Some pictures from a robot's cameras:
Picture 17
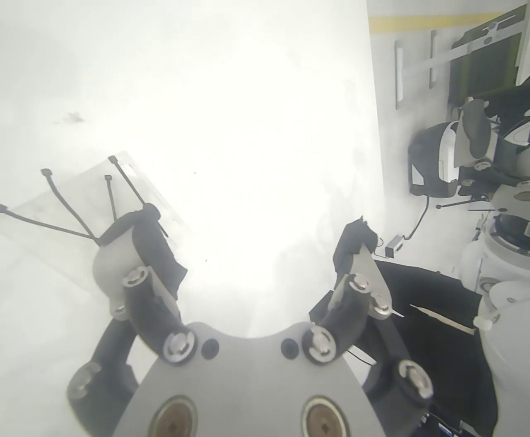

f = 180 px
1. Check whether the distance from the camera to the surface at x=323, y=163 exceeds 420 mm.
No
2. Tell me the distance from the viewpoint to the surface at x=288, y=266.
324 mm
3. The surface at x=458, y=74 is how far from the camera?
2016 mm
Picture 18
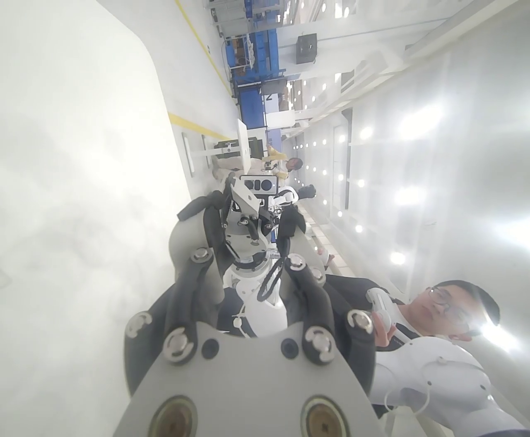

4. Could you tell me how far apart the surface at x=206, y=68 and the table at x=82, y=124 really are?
4018 mm
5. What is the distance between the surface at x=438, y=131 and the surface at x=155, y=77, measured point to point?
4892 mm
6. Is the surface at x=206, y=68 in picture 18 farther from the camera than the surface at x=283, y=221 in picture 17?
Yes
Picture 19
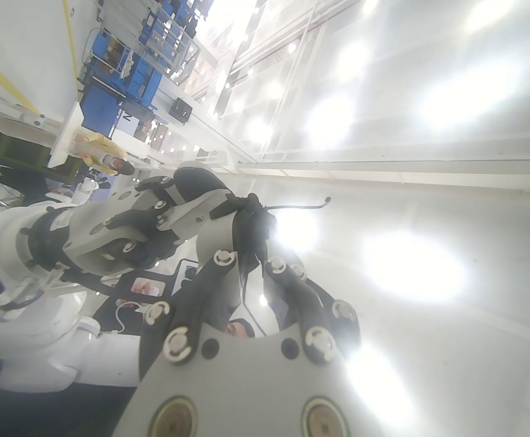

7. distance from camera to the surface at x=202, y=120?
5670 mm
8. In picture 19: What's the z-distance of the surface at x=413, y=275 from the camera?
2783 mm
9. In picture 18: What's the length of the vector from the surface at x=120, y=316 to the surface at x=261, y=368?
321 mm
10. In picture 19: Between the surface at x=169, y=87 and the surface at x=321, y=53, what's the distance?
3998 mm
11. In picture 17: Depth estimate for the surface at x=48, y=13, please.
145 mm
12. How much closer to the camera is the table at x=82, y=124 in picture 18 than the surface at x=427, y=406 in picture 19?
2004 mm
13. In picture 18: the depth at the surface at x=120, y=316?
278 mm
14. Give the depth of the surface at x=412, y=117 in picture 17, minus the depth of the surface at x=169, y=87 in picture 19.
-3168 mm
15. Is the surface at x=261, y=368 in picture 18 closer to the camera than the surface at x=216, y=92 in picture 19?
Yes
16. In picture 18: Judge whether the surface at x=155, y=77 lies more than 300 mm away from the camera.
Yes
